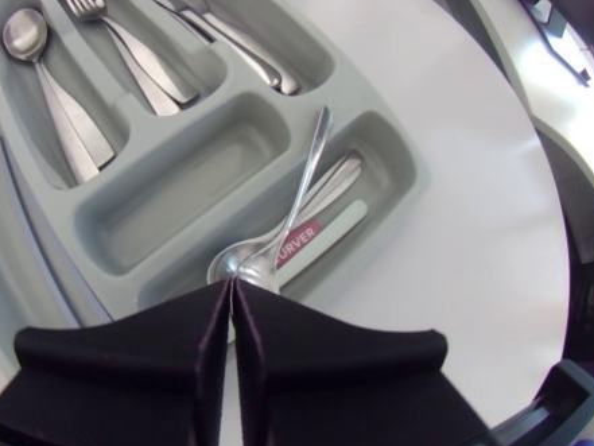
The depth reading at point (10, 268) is 13.4 centimetres.
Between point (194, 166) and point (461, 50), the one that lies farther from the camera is point (461, 50).
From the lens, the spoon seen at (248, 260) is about 17.0 centimetres away.
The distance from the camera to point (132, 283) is 12.6 centimetres.
